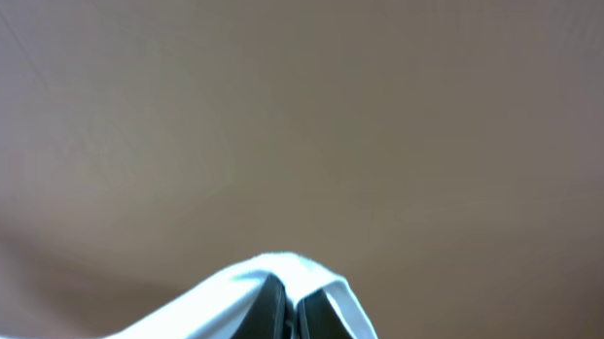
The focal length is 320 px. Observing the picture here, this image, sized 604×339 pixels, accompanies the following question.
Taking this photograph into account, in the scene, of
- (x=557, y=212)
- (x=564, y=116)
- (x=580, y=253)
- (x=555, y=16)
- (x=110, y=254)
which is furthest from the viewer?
(x=110, y=254)

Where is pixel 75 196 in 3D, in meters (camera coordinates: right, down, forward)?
(-0.231, 0.028, 0.314)

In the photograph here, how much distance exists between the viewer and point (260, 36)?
19.9cm

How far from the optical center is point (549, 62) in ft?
0.63

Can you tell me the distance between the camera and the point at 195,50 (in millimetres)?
209

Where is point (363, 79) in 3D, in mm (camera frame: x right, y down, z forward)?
(41, -60, 210)

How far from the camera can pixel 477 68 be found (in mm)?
198

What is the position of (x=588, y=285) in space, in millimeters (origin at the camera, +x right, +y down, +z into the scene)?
(293, 118, 325)

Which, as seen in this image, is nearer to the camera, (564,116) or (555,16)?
(555,16)

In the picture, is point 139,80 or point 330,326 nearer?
point 330,326

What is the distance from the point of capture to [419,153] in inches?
9.54

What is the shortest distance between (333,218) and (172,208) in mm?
158

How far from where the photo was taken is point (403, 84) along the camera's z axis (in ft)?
0.69

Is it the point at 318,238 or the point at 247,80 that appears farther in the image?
the point at 318,238

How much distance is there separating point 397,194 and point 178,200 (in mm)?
204

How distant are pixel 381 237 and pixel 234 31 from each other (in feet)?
0.73

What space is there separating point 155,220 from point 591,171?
1.256 ft

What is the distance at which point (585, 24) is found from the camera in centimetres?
17.8

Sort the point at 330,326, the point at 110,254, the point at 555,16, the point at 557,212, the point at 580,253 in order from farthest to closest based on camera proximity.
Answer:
the point at 110,254, the point at 580,253, the point at 557,212, the point at 555,16, the point at 330,326

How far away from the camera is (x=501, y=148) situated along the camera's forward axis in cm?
23.2

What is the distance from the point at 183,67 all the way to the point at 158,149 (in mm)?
82

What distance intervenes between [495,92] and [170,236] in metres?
0.32

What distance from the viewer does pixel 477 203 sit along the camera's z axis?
0.881 feet
